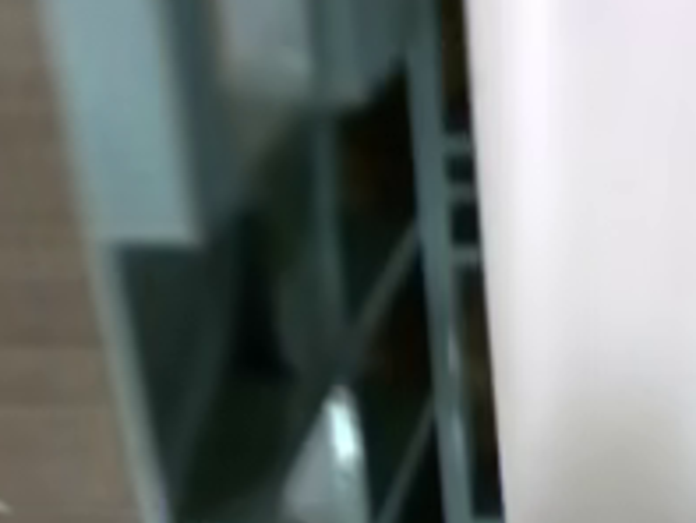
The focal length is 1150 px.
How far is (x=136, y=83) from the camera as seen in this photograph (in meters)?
0.10

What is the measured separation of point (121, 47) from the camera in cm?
9.7

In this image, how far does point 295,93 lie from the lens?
130 mm

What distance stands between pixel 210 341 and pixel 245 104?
24 millimetres

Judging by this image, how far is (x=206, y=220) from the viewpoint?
10.5cm

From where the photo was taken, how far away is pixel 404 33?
16.0cm

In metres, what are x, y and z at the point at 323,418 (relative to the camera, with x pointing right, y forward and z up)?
(-0.002, 0.139, -0.018)

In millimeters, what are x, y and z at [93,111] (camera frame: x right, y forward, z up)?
(-20, 100, 12)

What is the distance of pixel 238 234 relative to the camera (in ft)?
0.40

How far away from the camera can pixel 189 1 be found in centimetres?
9.9

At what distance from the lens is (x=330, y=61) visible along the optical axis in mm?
136

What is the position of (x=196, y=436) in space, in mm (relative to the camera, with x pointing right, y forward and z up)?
(-14, 118, -17)

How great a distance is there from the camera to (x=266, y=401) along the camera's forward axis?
0.422 feet
